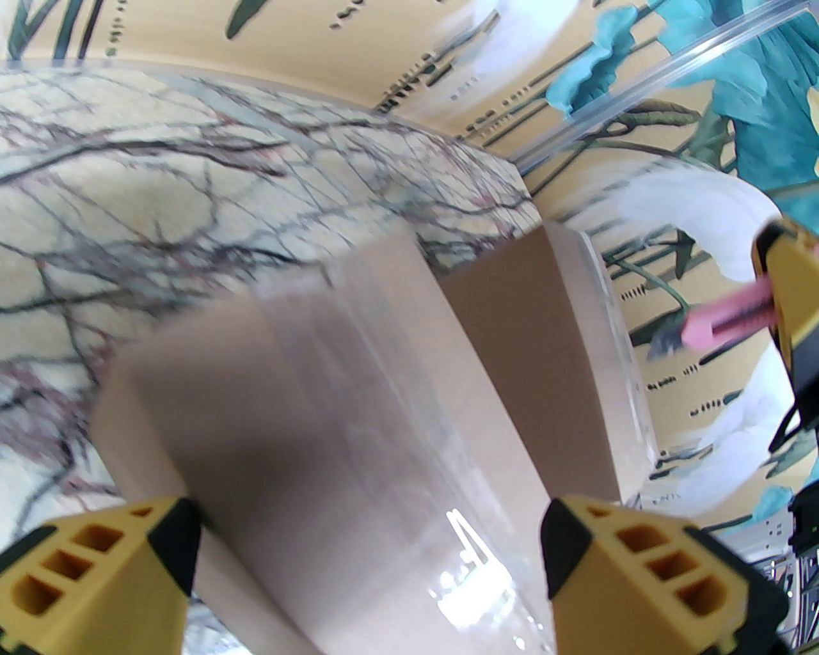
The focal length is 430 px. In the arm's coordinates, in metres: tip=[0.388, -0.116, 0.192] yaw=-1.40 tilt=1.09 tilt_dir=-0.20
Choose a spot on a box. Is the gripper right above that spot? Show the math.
Box: pixel (535, 307)
Going straight down, the gripper lands at: (320, 512)
Gap right in the picture ≈ 0.212 m
Gap up in the picture ≈ 0.148 m
Picture right, in the arm's axes = (cos(yaw), sin(yaw)) = (cos(-1.40), sin(-1.40)) = (0.170, -0.985)
Picture up, in the arm's axes = (-sin(yaw), cos(yaw)) = (0.985, 0.170)
Move = gap right * picture right + gap up * picture up = 0.212 * (0.170, -0.985) + 0.148 * (0.985, 0.170) = (0.182, -0.184) m
Goal = tip + move = (0.388, -0.116) + (0.182, -0.184) = (0.570, -0.300) m
Length of the move = sqrt(0.182^2 + (-0.184)^2) = 0.259 m
Lined up (within 0.02 m)? 0.259 >= 0.02, so no
